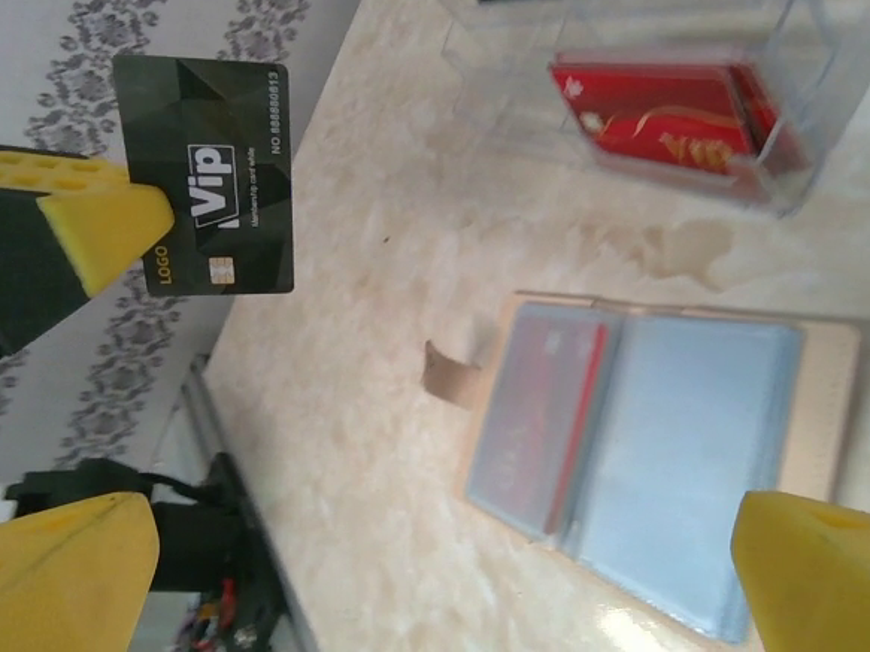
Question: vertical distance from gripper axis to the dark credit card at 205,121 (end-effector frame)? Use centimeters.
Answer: Up by 4.1 centimetres.

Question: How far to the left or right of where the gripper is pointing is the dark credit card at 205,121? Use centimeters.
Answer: Left by 7.9 centimetres.

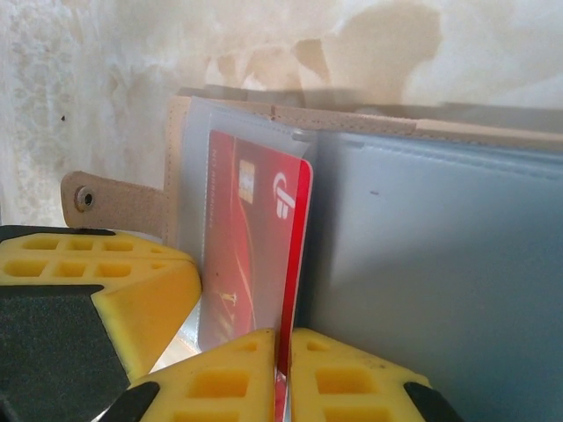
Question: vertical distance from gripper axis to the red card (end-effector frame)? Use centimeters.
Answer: Up by 3.8 centimetres.

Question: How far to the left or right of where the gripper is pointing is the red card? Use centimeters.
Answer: Left by 0.7 centimetres.

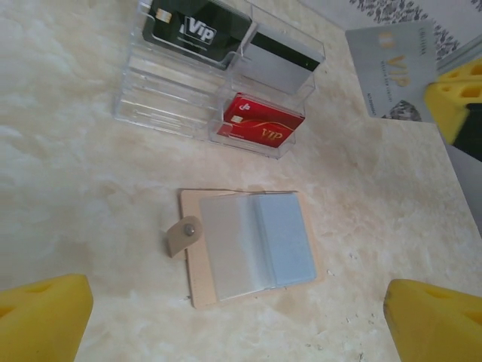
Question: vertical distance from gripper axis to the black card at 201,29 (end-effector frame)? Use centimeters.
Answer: Up by 8.0 centimetres.

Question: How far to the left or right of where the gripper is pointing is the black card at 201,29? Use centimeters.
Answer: Left by 3.3 centimetres.

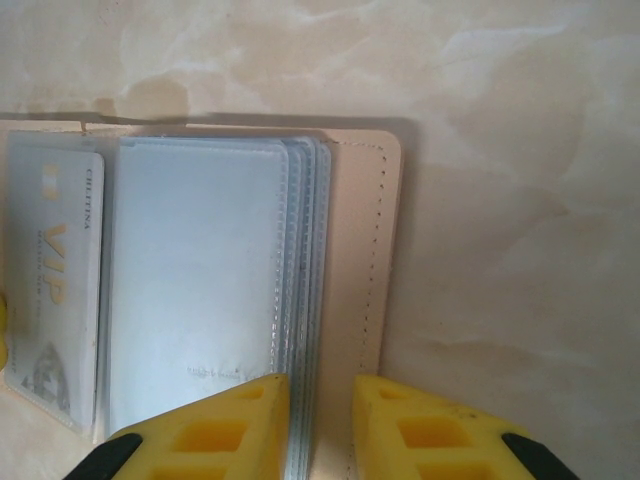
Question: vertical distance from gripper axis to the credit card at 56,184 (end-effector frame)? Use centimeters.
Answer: Up by 3.6 centimetres.

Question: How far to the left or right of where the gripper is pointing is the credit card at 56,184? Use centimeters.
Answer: Left by 8.4 centimetres.

